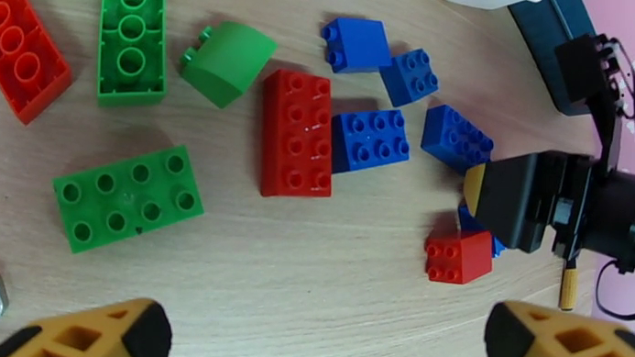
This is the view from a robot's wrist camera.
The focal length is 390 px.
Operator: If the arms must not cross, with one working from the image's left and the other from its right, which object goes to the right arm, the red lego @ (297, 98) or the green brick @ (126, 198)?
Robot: The red lego
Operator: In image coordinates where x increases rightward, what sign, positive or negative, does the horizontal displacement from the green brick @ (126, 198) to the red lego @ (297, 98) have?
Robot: Positive
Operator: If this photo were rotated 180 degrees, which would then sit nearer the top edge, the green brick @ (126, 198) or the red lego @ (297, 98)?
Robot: The green brick
